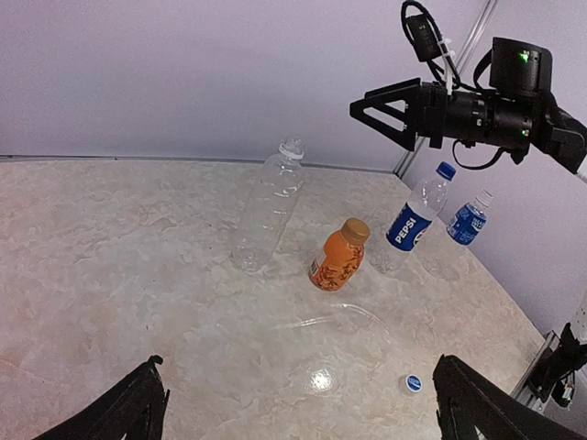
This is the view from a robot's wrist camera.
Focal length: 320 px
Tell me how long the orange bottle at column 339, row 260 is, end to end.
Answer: 124 mm
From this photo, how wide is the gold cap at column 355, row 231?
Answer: 41 mm
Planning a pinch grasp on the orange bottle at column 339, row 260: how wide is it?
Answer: 63 mm
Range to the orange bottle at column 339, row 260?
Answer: 471 mm
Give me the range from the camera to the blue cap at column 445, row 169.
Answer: 485 mm
